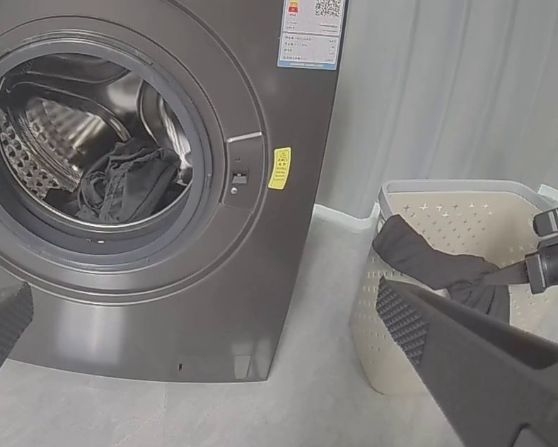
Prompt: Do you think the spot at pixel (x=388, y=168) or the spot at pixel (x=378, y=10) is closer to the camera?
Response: spot at pixel (x=378, y=10)

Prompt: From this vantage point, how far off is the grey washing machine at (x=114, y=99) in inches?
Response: 25.0

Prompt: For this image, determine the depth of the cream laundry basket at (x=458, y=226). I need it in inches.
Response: 32.6

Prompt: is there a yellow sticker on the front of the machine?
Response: yes, there is

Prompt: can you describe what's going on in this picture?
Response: a front-loading washing machine stands open with some dark fabric in its drum. to the right, a gripper is by a cream basket with holes in it, and another dark piece of fabric hangs over the basket's edge. the floor is pale and the wall behind looks light grey.

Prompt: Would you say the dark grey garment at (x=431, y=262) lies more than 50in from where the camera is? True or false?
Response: false

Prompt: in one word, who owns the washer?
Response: unknown

